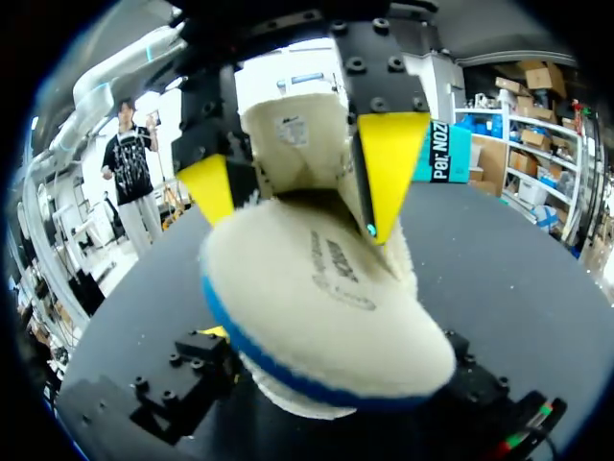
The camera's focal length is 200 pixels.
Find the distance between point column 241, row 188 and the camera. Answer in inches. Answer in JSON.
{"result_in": 2.4}
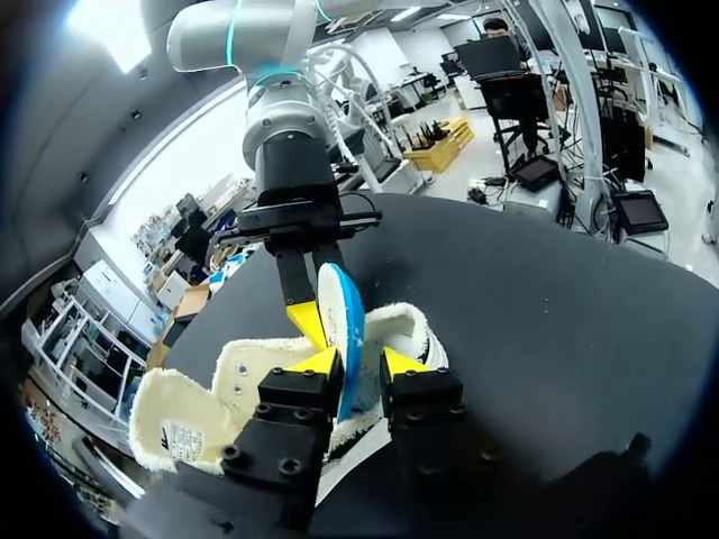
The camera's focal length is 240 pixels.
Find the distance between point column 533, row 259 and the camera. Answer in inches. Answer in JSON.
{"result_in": 6.8}
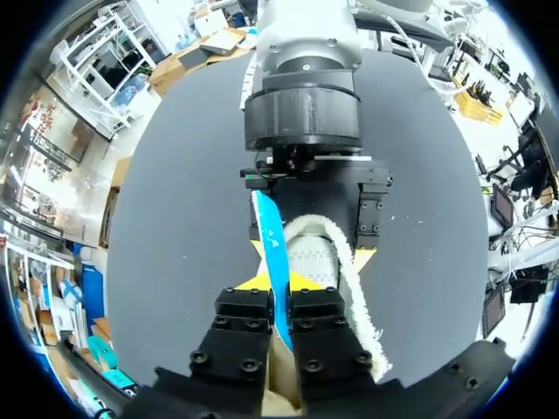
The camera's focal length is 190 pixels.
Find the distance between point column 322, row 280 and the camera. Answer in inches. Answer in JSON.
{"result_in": 5.5}
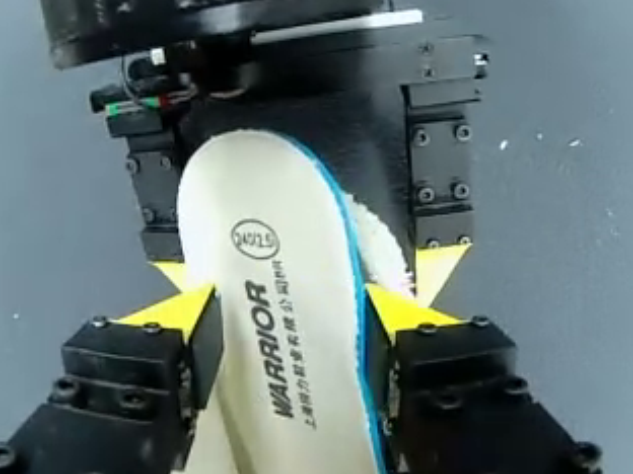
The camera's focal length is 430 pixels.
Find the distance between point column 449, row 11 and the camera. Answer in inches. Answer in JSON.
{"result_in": 7.1}
